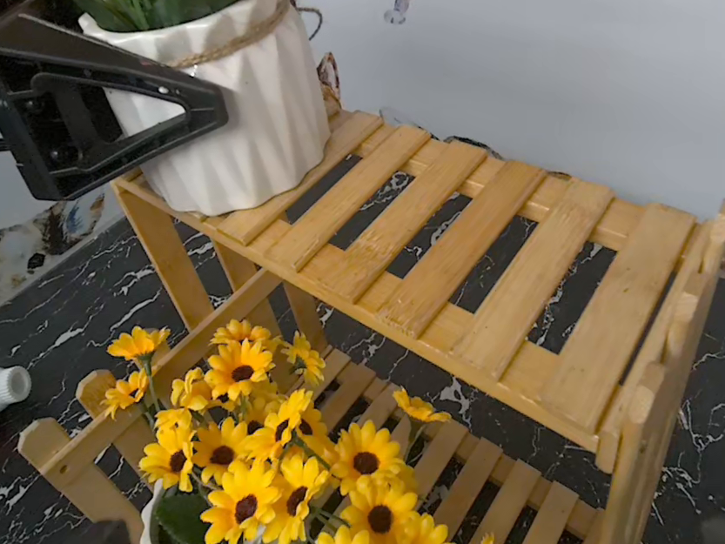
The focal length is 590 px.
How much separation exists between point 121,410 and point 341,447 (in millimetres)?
169

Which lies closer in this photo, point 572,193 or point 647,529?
point 572,193

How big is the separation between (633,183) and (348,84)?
39.8 centimetres

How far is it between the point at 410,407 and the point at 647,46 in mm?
375

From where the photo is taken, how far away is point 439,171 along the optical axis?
10.36 inches

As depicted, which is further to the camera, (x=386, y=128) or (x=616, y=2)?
(x=616, y=2)

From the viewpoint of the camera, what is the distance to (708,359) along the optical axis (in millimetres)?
485

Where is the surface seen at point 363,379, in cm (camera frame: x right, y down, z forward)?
(0.4, 8.4, 51.7)

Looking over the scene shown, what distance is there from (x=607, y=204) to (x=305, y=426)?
0.199 m

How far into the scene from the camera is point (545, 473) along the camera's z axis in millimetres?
451

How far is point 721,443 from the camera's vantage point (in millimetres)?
439

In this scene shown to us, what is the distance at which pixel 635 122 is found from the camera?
21.23 inches

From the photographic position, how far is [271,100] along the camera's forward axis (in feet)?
0.827

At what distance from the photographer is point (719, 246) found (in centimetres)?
19.1

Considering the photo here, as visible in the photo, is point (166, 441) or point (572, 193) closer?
point (572, 193)

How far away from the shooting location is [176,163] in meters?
0.261

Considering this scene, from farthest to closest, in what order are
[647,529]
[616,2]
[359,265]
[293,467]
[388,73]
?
1. [388,73]
2. [616,2]
3. [647,529]
4. [293,467]
5. [359,265]

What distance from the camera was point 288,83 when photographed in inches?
10.04

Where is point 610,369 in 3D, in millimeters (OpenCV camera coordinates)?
(78, 28, 179)

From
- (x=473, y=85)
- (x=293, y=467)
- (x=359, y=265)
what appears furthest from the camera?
(x=473, y=85)

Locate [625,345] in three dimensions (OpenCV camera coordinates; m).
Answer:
(0.085, 0.021, 0.183)

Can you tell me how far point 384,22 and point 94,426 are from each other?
1.656 ft

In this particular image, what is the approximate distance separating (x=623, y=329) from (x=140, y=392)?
28.1 centimetres
